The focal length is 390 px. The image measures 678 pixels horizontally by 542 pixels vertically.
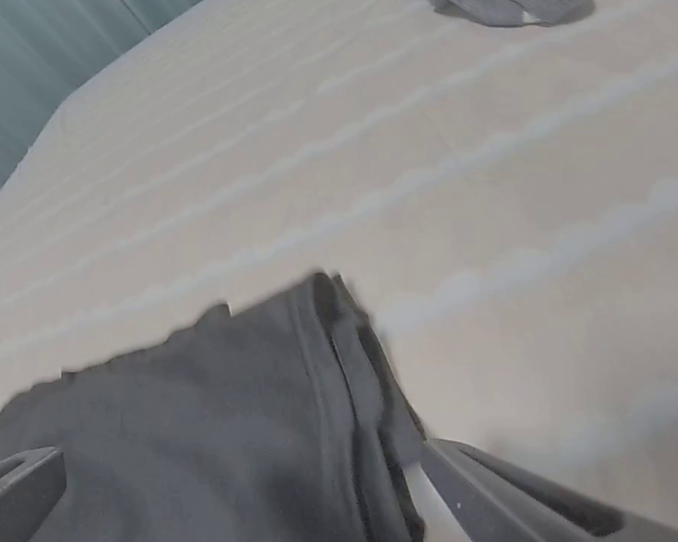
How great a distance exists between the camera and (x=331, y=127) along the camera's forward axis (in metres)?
0.293

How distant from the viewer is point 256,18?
564 millimetres

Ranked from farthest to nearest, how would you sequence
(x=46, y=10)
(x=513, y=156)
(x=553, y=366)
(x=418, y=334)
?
(x=46, y=10) → (x=513, y=156) → (x=418, y=334) → (x=553, y=366)

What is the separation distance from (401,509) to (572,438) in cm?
6.7

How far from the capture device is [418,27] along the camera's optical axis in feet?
1.082

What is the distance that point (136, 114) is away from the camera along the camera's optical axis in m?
0.542

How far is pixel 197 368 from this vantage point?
193 millimetres

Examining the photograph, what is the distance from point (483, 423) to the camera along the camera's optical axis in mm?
149

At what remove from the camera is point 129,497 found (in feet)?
0.510

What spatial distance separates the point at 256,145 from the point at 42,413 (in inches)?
10.49

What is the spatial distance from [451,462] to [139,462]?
154 mm

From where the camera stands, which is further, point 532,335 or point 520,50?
point 520,50

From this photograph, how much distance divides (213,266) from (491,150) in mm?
189

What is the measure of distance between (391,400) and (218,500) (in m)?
0.083

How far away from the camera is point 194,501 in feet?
0.482

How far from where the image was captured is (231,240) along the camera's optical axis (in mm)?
264

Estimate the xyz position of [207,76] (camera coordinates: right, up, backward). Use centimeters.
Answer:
(-17.3, 27.4, -48.8)

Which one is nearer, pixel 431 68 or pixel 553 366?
pixel 553 366

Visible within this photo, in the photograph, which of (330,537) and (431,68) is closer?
(330,537)

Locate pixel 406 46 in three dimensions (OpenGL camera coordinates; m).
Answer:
(0.067, 0.193, -0.319)

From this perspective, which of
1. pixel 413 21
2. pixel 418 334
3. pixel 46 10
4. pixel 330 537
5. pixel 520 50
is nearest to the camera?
pixel 330 537

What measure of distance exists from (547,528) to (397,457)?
92 millimetres

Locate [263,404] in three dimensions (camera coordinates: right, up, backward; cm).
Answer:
(-3.2, -6.0, -17.0)
